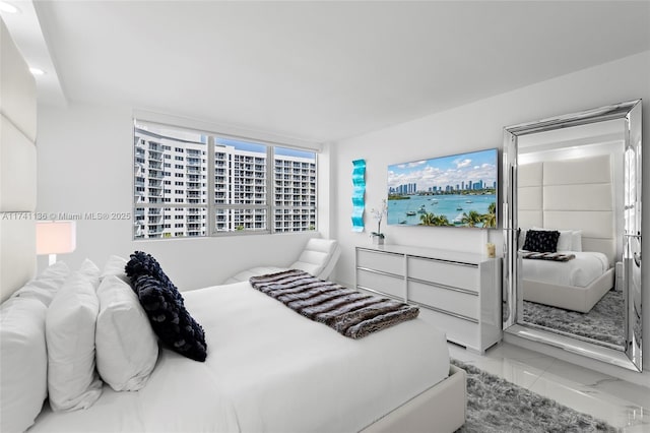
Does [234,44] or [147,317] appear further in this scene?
[234,44]

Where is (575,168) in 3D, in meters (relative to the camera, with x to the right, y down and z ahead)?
(2.16, -0.42, 2.67)

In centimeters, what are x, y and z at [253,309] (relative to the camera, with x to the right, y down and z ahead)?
(-50, 65, 218)

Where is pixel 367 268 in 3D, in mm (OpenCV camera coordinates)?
(557, 692, 4102)

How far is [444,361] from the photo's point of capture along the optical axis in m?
1.82

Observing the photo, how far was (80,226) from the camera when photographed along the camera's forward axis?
3.40 metres

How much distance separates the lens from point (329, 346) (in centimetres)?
158

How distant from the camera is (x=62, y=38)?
2.18 meters

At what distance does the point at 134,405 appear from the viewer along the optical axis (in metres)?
1.16

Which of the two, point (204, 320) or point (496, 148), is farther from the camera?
point (496, 148)

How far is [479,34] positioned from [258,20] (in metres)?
1.51

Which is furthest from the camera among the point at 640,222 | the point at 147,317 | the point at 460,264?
the point at 460,264

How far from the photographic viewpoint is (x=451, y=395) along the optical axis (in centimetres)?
176

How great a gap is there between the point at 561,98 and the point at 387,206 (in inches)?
88.3

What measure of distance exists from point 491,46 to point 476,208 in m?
1.65

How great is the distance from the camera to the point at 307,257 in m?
4.87

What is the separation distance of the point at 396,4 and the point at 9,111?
6.84 feet

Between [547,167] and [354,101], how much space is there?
1.98m

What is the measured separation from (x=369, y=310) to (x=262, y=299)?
0.89 meters

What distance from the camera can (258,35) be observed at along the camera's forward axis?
2.16 meters

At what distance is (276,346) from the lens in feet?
5.24

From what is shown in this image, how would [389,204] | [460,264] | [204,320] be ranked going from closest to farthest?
[204,320] → [460,264] → [389,204]

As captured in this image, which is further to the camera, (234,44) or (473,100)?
(473,100)
